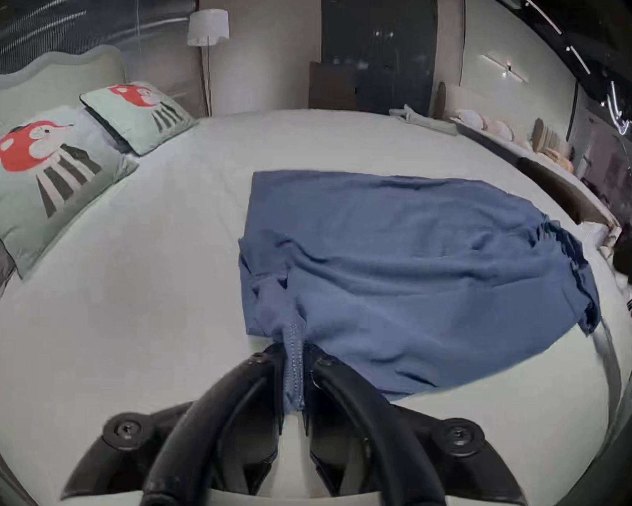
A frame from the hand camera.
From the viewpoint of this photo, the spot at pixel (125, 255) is 0.206 metres away.
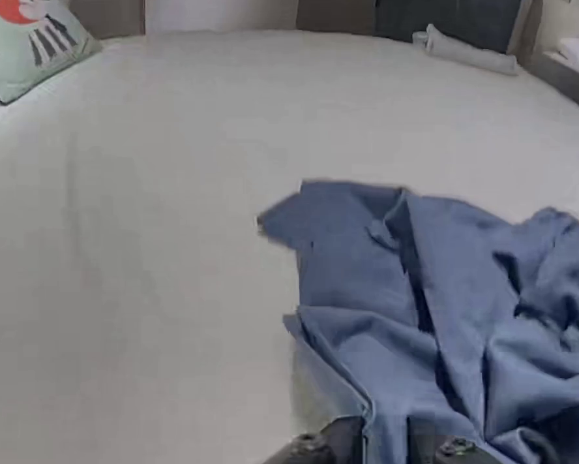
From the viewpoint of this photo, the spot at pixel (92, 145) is 0.463 metres away.
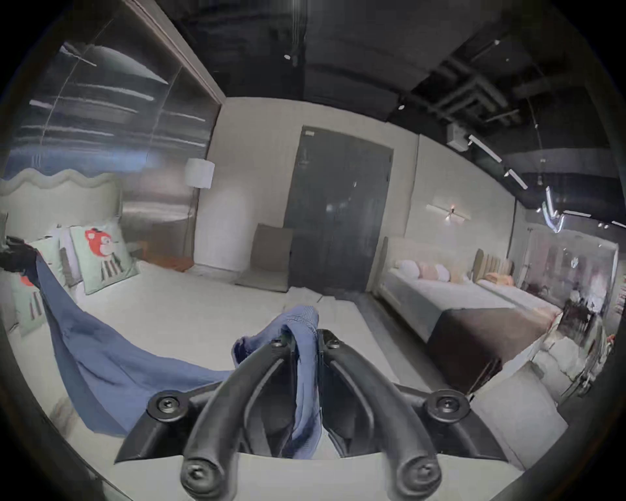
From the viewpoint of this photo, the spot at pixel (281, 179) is 2.462 metres away.
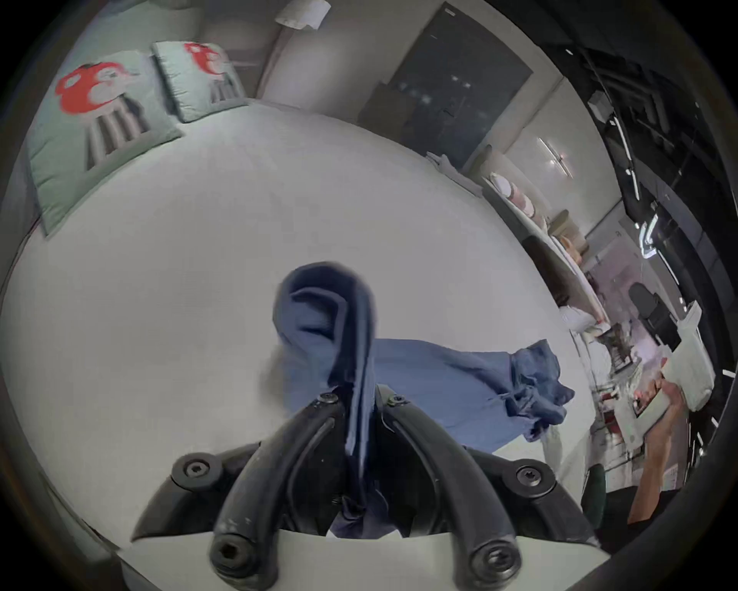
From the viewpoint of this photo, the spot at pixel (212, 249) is 0.217 metres away.
